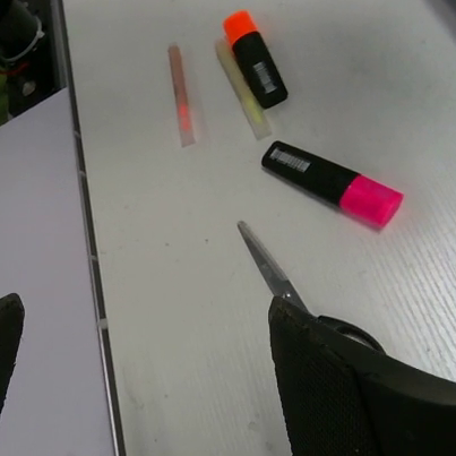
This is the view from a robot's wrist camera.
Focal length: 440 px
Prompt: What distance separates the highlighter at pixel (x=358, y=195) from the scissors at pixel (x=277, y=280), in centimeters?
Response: 8.0 centimeters

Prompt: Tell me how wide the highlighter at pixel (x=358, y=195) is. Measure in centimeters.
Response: 2.6 centimeters

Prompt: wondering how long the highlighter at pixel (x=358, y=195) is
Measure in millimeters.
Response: 104 millimeters

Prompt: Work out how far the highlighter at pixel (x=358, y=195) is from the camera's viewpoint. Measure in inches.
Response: 11.9 inches

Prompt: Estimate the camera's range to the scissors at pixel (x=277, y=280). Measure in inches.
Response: 12.6 inches

